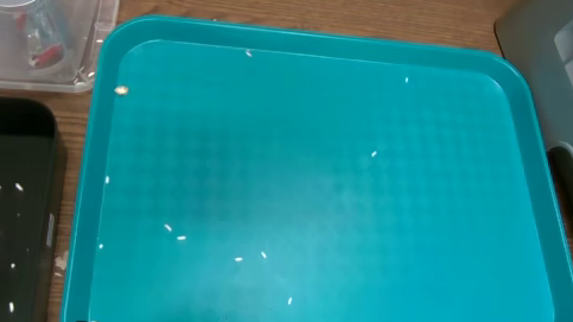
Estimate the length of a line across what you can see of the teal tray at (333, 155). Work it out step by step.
Actual size ≈ 41.1 cm
Edge pixels: (78, 203), (552, 190)
Size in pixels = √((552 − 78)² + (203 − 190)²) = 474 px
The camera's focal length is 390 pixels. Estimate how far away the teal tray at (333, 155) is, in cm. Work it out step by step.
Distance = focal length × actual size / size in pixels = 390 × 41.1 / 474 = 33.8 cm
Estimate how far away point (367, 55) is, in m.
0.379
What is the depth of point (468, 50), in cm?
38.8
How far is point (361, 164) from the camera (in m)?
0.346
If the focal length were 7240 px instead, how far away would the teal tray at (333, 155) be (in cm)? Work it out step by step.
Distance = focal length × actual size / size in pixels = 7240 × 41.1 / 474 = 627.8 cm
